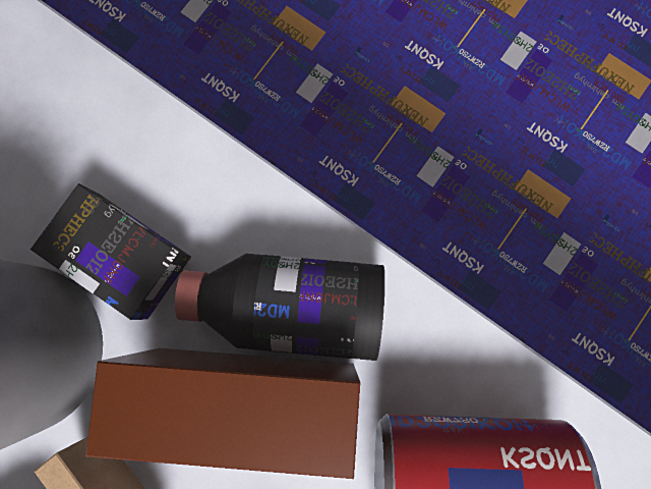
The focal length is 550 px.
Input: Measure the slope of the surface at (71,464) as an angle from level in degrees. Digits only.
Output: 89
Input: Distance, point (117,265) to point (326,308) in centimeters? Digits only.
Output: 13.2
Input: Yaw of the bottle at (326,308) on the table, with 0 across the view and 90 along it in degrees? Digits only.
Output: 5
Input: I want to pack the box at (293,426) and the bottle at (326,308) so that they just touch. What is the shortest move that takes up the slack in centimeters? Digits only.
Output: 0.5
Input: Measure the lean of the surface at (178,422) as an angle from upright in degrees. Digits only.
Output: 90
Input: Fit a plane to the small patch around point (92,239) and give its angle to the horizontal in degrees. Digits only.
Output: 0
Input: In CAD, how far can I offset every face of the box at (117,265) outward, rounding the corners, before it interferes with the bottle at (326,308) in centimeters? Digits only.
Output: 0.9
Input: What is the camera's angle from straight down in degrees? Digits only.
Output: 7
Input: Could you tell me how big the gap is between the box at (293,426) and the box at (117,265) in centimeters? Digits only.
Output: 2.0
